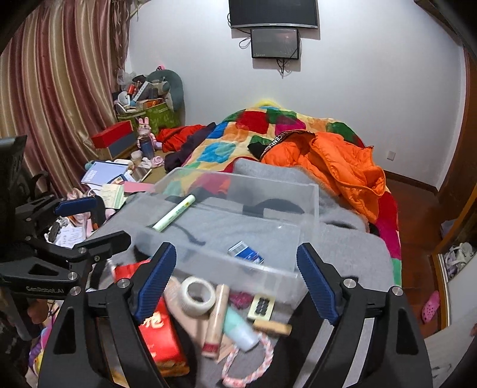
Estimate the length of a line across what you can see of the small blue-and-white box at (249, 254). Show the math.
True size ≈ 5.0 cm
Edge pixels: (232, 246), (263, 262)
Apparent size = √((263 − 232)² + (262 − 246)²) = 35 px
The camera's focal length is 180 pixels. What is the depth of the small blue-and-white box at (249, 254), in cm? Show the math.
Distance = focal length × true size / apparent size = 180 × 5.0 / 35 = 25.7 cm
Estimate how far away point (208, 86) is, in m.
1.581
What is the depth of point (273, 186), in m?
0.291
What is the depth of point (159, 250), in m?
0.102
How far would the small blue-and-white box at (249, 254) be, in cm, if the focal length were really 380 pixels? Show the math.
Distance = focal length × true size / apparent size = 380 × 5.0 / 35 = 54.3 cm
